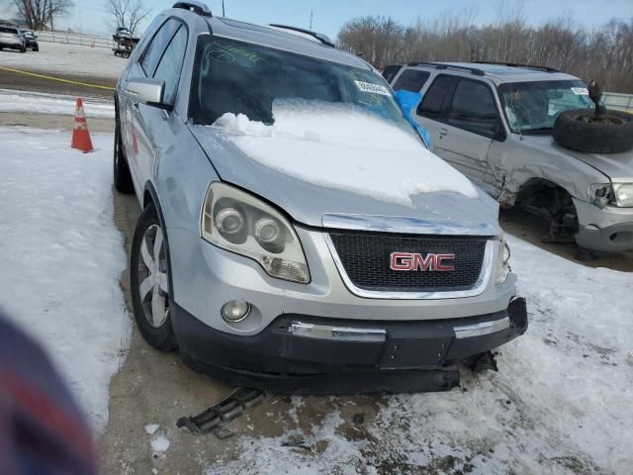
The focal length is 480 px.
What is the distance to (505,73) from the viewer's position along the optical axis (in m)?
6.09

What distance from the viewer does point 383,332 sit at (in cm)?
205

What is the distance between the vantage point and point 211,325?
202 cm

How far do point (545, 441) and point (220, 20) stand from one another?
343cm

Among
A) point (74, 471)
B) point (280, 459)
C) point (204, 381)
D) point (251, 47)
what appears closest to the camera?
point (74, 471)

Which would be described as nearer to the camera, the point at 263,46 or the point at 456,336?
the point at 456,336

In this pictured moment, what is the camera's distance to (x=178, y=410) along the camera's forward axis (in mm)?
2258

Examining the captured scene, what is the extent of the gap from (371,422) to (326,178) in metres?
1.21

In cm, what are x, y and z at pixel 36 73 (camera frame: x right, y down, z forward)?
(-986, -576, 1694)

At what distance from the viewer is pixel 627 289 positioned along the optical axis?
4172mm

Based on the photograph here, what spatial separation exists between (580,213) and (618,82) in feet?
139

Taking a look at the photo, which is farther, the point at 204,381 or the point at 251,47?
the point at 251,47

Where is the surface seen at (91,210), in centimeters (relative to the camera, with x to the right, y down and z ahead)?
(-208, -25, 446)

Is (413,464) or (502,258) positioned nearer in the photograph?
(413,464)

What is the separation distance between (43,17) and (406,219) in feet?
297

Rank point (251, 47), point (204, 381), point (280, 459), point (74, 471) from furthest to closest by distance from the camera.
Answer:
point (251, 47) > point (204, 381) > point (280, 459) > point (74, 471)

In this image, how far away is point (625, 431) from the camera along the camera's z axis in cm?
249

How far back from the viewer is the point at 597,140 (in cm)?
473

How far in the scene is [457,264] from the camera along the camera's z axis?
2.26 m

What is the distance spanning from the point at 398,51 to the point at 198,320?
213 feet

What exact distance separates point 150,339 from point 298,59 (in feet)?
6.95

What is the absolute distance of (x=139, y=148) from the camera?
338 cm

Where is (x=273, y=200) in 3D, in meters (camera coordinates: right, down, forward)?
(-0.18, -0.16, 2.03)
